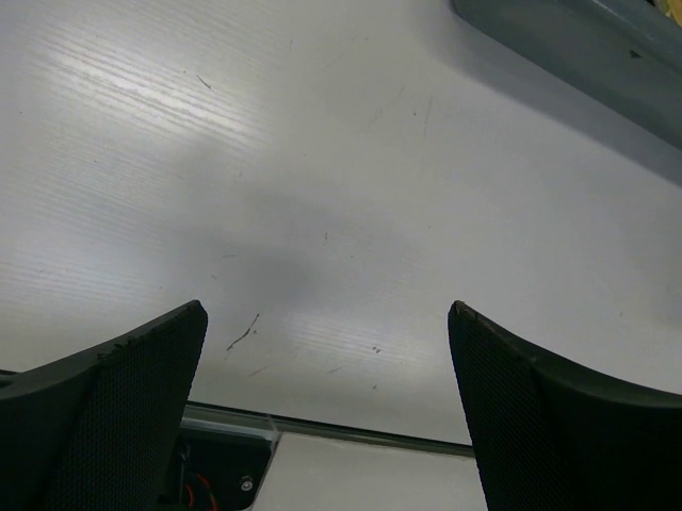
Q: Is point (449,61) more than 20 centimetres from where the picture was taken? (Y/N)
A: Y
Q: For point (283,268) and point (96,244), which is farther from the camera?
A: point (283,268)
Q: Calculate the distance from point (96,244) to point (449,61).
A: 30.8 centimetres
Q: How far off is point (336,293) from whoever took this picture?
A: 36.5 centimetres
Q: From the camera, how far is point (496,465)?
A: 10.0 centimetres
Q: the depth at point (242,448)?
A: 37.2 centimetres
